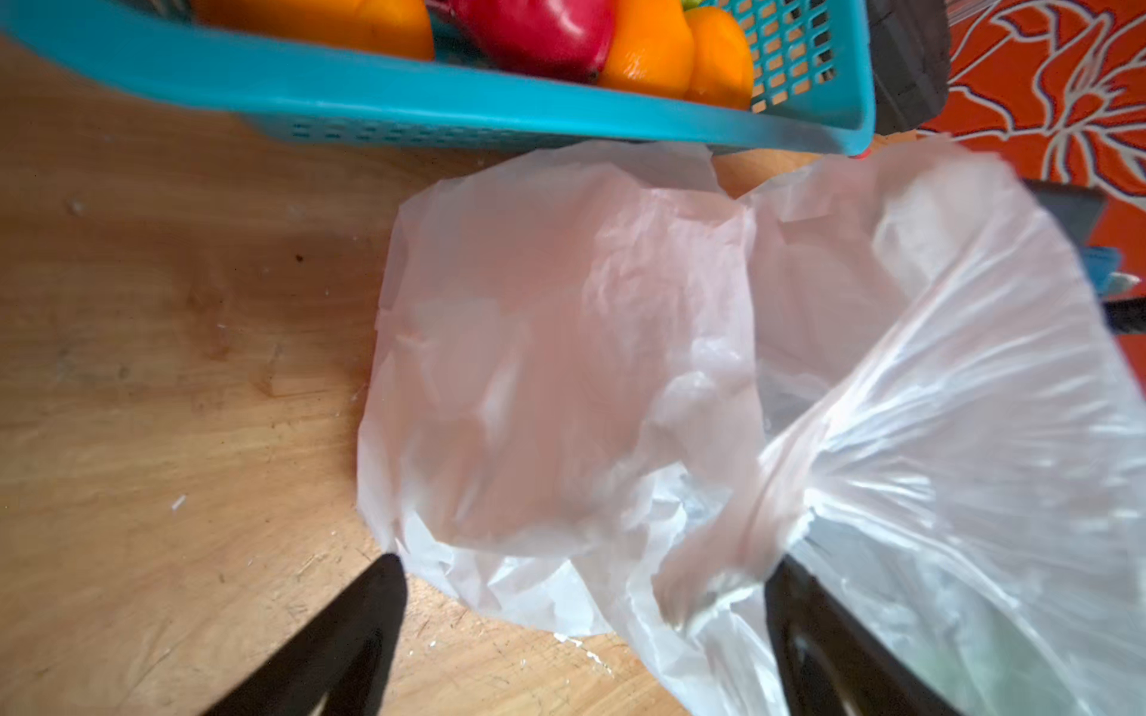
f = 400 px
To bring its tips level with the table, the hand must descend twelve centimetres.
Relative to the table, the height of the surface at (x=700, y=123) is eleven centimetres.
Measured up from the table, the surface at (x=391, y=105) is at eleven centimetres.
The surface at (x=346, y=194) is zero centimetres above the table.
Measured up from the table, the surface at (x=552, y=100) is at eleven centimetres.
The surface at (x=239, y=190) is zero centimetres above the table.
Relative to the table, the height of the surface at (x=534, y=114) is eleven centimetres.
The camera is twenty centimetres above the table.
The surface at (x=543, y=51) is six centimetres above the table.
